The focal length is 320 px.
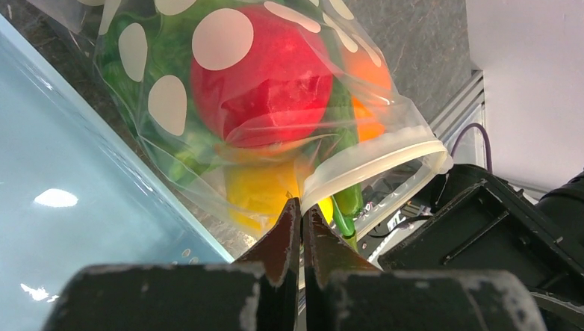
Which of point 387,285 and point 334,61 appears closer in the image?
point 387,285

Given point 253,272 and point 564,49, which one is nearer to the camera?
point 253,272

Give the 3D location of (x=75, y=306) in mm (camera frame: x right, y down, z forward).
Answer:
(-21, 14, 32)

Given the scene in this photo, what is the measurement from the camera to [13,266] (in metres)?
0.24

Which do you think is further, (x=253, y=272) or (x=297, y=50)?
(x=297, y=50)

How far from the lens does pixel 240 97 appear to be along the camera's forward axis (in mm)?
141

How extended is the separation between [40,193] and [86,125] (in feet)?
0.19

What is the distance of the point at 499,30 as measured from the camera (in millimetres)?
570

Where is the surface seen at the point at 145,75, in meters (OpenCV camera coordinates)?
(-0.074, -0.045, 0.165)

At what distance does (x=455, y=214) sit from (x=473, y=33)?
0.56m

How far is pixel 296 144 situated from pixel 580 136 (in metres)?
0.71

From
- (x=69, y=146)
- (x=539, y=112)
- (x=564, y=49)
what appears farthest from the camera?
(x=539, y=112)

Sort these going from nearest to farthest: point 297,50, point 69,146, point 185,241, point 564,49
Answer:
1. point 297,50
2. point 69,146
3. point 185,241
4. point 564,49

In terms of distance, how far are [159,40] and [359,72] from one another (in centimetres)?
9.9

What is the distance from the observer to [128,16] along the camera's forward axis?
0.562 ft

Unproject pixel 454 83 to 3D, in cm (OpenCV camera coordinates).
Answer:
(30.2, -15.3, 58.2)

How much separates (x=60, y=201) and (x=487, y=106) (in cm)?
76.2

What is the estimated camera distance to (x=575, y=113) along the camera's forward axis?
567 mm

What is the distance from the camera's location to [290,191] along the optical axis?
0.482ft

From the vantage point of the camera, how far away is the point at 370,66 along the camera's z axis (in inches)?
6.45

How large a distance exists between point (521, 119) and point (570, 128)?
84 mm

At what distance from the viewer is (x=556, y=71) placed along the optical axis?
54.6 cm

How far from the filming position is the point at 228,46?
0.14 m
